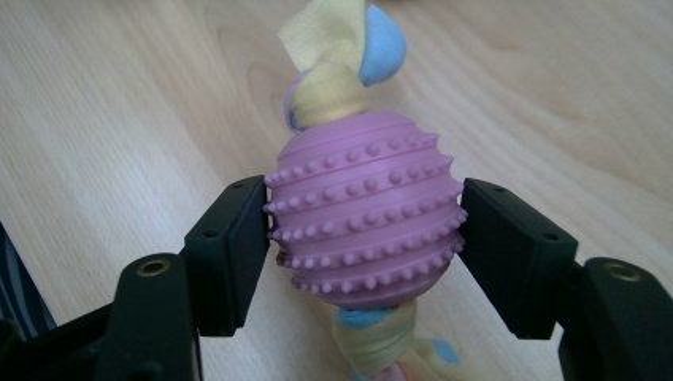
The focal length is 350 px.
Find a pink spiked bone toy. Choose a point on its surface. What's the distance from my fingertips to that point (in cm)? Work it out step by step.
Where the fingertips would meet: at (363, 210), depth ~ 11.2 cm
Pink spiked bone toy: at (365, 210), depth ~ 7.8 cm
Forward = object depth - fingertip depth = 7.8 - 11.2 = -3.4 cm
Right of the fingertips ~ -0.2 cm
Down from the fingertips ~ -0.2 cm
Total distance = sqrt(forward**2 + right**2 + down**2) = sqrt((-3.4)**2 + (-0.2)**2 + (-0.2)**2) = 3.4 cm
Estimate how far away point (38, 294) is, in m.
0.15
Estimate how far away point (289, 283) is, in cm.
15.5
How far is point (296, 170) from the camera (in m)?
0.08
